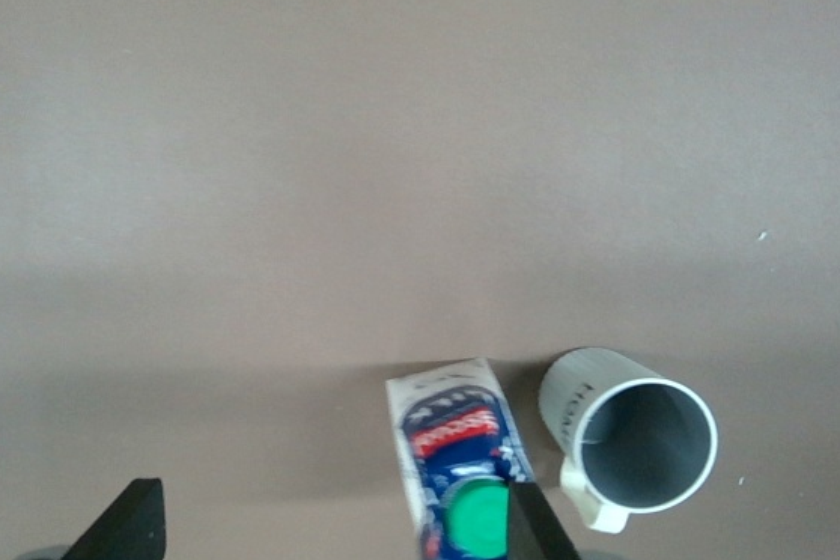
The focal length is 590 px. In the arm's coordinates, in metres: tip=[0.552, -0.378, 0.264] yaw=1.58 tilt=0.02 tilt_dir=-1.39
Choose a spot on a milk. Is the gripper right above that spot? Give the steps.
Milk: pixel (465, 515)
Spot straight below the gripper: (366, 346)
Error right in the image ≈ 0.048 m
Error up in the image ≈ -0.038 m
Image right, in the arm's axes = (cos(yaw), sin(yaw)) = (cos(1.58), sin(1.58)) = (-0.009, 1.000)
Image up, in the arm's axes = (-sin(yaw), cos(yaw)) = (-1.000, -0.009)
Move = error right × image right + error up × image up = 0.048 × (-0.009, 1.000) + (-0.038) × (-1.000, -0.009) = (0.038, 0.048) m
Target = tip + move = (0.552, -0.378) + (0.038, 0.048) = (0.590, -0.330) m
Length of the move = √(0.038² + 0.048²) = 0.061 m
Lined up (within 0.02 m)? 0.061 ≥ 0.02, so no
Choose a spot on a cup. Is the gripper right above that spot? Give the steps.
Cup: pixel (631, 441)
Spot straight below the gripper: (366, 346)
Error right in the image ≈ 0.187 m
Error up in the image ≈ -0.068 m
Image right, in the arm's axes = (cos(yaw), sin(yaw)) = (cos(1.58), sin(1.58)) = (-0.009, 1.000)
Image up, in the arm's axes = (-sin(yaw), cos(yaw)) = (-1.000, -0.009)
Move = error right × image right + error up × image up = 0.187 × (-0.009, 1.000) + (-0.068) × (-1.000, -0.009) = (0.066, 0.188) m
Target = tip + move = (0.552, -0.378) + (0.066, 0.188) = (0.618, -0.190) m
Length of the move = √(0.066² + 0.188²) = 0.199 m
Lined up (within 0.02 m)? 0.199 ≥ 0.02, so no
